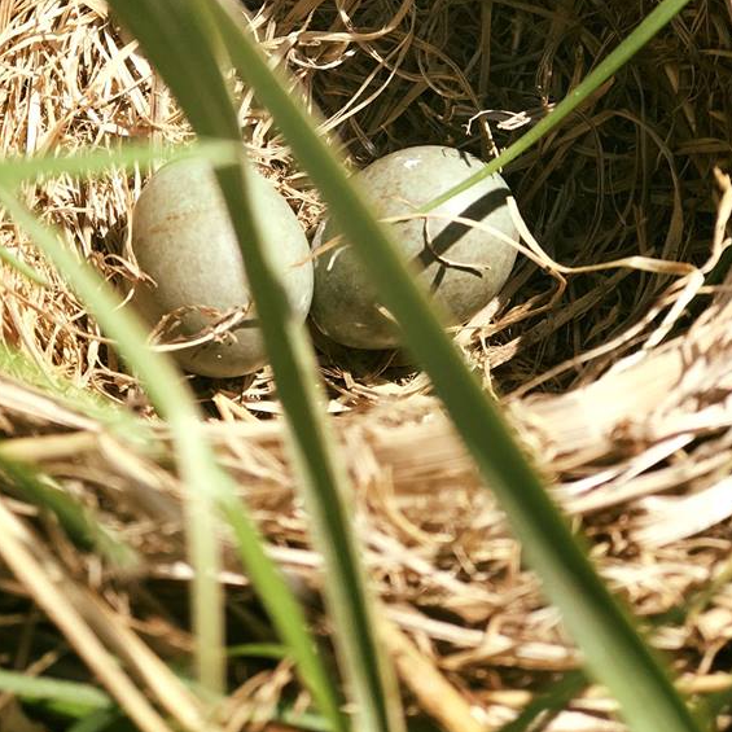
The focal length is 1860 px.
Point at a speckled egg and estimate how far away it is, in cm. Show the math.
Position in the image: (210, 266)
Opposite edges: (179, 160), (244, 372)
Size in pixels = sqrt((244 - 179)^2 + (372 - 160)^2) = 222 px
Physical size: about 2.9 cm
Depth = focal length * physical size / size in pixels = 1860 * 2.9 / 222 = 24.3 cm
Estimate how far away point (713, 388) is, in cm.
19.7
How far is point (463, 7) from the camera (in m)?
0.278
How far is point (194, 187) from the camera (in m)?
0.245
